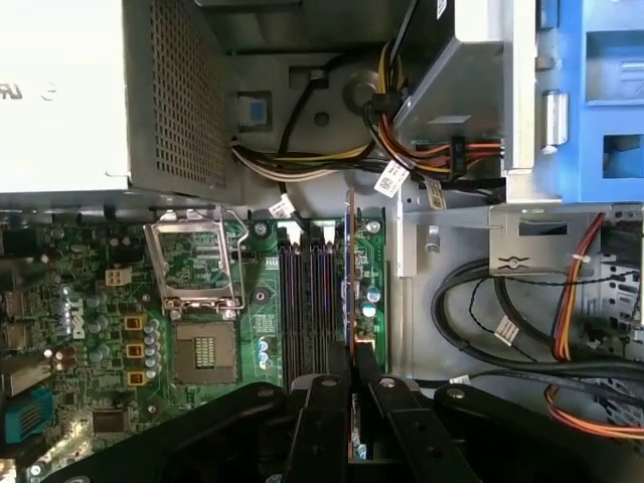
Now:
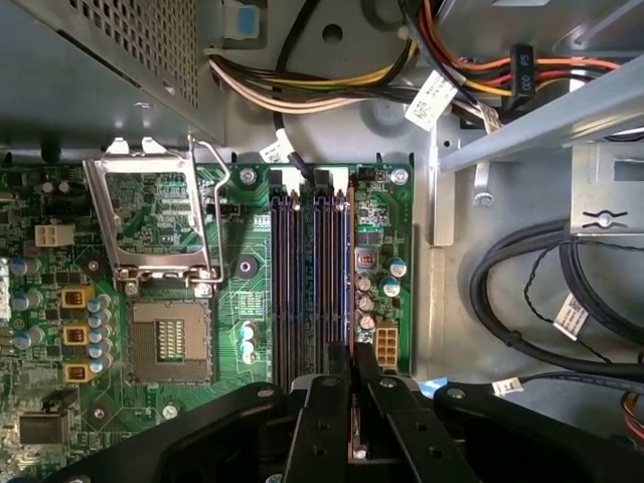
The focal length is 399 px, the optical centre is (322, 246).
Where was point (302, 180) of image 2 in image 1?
[301, 231]
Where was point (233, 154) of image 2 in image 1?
[249, 211]
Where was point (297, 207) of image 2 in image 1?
[298, 253]
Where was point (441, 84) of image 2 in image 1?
[398, 167]
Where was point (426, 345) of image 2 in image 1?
[399, 352]
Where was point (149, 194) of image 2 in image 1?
[187, 243]
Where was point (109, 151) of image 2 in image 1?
[162, 219]
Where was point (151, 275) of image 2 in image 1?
[190, 304]
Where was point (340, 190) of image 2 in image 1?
[329, 241]
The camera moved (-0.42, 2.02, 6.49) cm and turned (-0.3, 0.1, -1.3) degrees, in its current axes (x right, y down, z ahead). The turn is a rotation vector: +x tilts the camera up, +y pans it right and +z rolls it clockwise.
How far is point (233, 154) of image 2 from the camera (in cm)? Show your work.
Match in image 1: (249, 211)
Lens distortion: small
Corrected for the turn = (249, 211) rotated by (0.3, -0.1, 1.3) degrees = (249, 207)
Shift in y = 207 - 154 = 53 px
Pixels from centre = 207 - 246 = -39 px
Depth = (focal length * move down - pixels from centre * move ahead) / shift = (399 * 2.02 - (-39) * 6.49) / 53 = (805.98 - (-253.11)) / 53 = 1059.09 / 53 = 20.0 cm
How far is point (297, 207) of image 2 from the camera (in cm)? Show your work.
Match in image 1: (298, 253)
Lens distortion: small
Corrected for the turn = (298, 253) rotated by (0.3, -0.1, 1.3) degrees = (297, 250)
Shift in y = 250 - 207 = 43 px
Pixels from centre = 250 - 246 = 4 px
Depth = (focal length * move down - pixels from centre * move ahead) / shift = (399 * 2.02 - 4 * 6.49) / 43 = (805.98 - 25.96) / 43 = 780.02 / 43 = 18.1 cm
